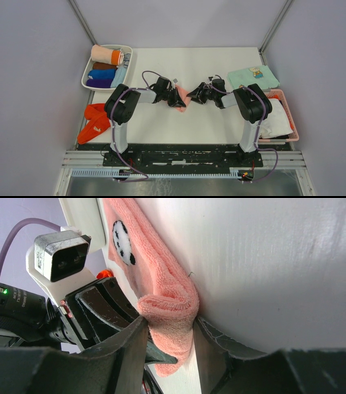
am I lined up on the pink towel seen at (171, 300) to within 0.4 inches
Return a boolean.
false
